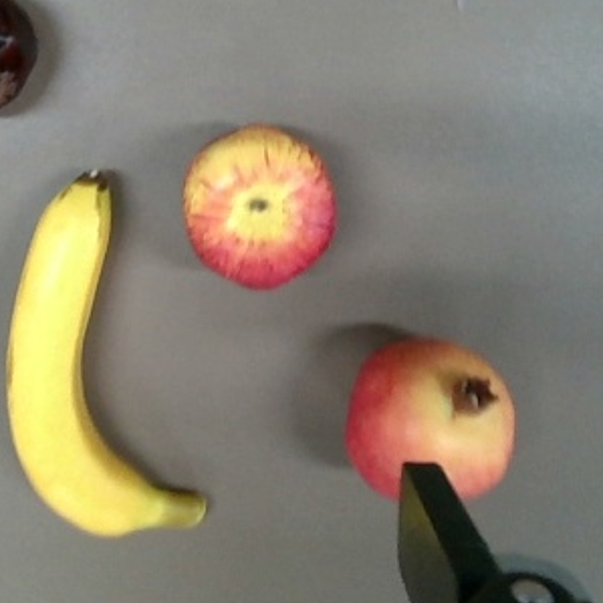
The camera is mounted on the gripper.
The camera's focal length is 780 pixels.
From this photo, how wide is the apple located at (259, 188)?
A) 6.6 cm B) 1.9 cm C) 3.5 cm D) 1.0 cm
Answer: A
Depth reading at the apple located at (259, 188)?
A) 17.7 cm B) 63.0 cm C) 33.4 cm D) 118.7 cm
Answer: C
